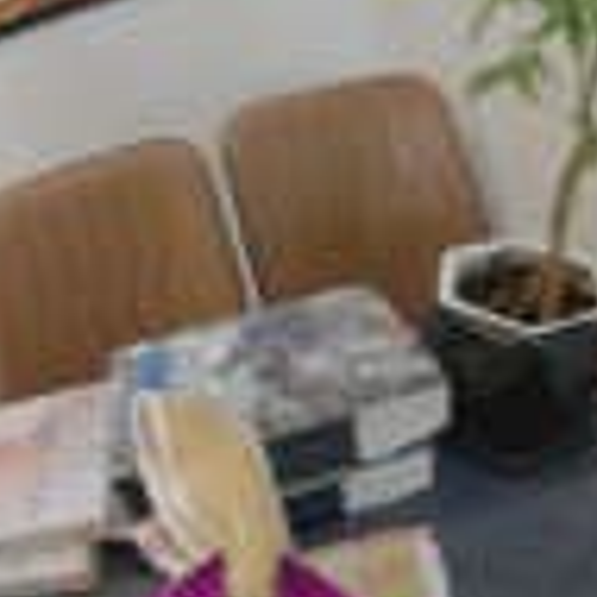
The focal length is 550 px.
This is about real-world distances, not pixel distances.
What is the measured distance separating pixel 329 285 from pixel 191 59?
67.4cm

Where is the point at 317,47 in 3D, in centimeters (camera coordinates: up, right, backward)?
(61.2, 5.8, -124.1)

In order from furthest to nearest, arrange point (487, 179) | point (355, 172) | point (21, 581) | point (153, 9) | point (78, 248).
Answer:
1. point (153, 9)
2. point (487, 179)
3. point (355, 172)
4. point (78, 248)
5. point (21, 581)

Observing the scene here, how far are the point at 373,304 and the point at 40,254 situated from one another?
0.560 metres

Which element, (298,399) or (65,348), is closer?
(298,399)

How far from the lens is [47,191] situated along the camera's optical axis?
0.732m

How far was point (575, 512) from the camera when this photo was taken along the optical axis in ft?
1.005

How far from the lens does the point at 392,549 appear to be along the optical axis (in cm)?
30.2

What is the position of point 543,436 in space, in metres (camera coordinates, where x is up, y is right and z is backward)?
(-0.086, 0.163, -0.327)

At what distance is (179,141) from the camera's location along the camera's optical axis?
0.759 metres

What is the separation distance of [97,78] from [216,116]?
0.299 metres

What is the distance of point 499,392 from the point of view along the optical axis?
32.3 cm

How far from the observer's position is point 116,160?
2.433ft

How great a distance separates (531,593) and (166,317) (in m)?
0.651

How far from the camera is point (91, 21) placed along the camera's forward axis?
1.094m

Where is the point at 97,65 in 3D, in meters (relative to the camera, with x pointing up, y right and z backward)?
(0.552, -0.451, -1.141)

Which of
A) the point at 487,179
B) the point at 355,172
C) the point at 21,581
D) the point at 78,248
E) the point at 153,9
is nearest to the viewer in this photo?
the point at 21,581

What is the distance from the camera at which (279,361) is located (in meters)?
0.358

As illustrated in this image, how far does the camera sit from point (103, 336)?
79.9cm

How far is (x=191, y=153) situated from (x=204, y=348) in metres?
0.455

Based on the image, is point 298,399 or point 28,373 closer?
point 298,399

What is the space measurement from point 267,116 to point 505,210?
480 mm

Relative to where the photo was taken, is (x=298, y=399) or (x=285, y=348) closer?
(x=298, y=399)
